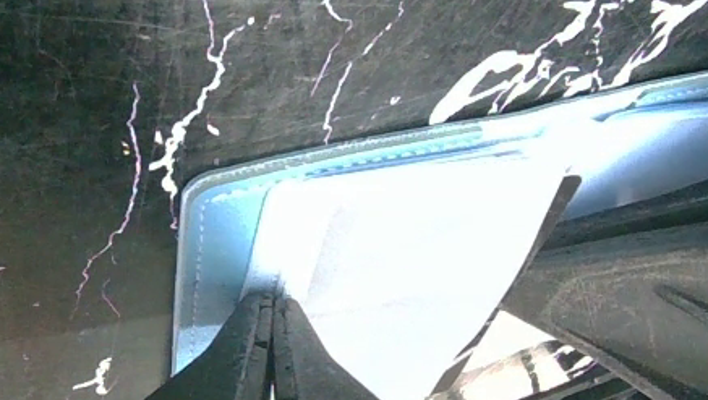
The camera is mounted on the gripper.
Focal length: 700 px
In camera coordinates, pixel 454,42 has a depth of 11.9 centimetres.
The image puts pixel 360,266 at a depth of 15.1 centimetres.
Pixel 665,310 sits 16.4 centimetres from the camera.
